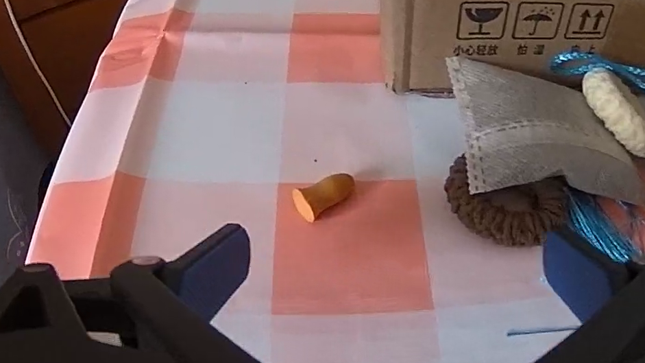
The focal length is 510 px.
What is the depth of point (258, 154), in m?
0.202
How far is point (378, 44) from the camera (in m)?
0.253
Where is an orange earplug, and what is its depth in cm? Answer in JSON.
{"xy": [324, 195], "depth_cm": 18.1}
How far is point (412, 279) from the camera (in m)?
0.169
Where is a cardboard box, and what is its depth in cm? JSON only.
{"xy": [604, 7], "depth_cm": 19.8}
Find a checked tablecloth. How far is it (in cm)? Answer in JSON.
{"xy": [240, 62], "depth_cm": 23.8}
